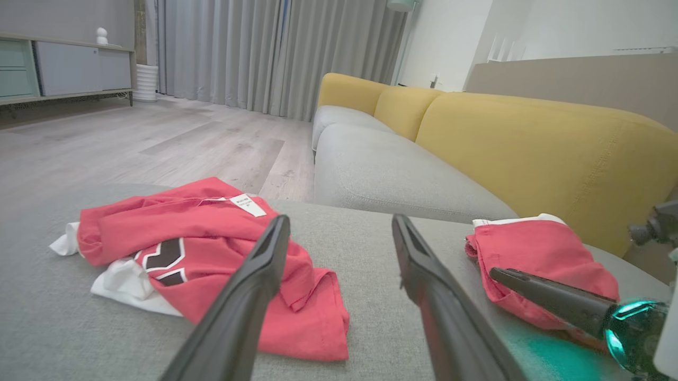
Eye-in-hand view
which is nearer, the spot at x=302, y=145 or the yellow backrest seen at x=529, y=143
the yellow backrest seen at x=529, y=143

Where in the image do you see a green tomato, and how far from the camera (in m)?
no green tomato in view

